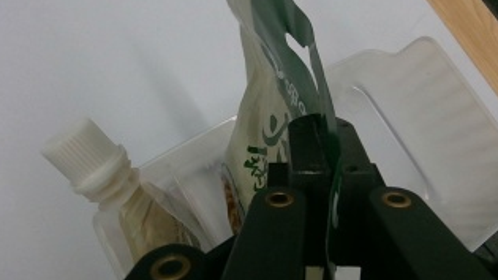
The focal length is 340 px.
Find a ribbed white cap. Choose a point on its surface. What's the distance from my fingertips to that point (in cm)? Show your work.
Where the fingertips would meet: at (315, 141), depth ~ 11.2 cm
Ribbed white cap: at (81, 151), depth ~ 10.3 cm
Forward = object depth - fingertip depth = 10.3 - 11.2 = -0.9 cm
Right of the fingertips ~ -7.1 cm
Down from the fingertips ~ 0.2 cm
Straight-line distance = sqrt(forward**2 + right**2 + down**2) = sqrt((-0.9)**2 + (-7.1)**2 + 0.2**2) = 7.2 cm
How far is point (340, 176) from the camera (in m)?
0.079
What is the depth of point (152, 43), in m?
0.290
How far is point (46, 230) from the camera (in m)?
0.235
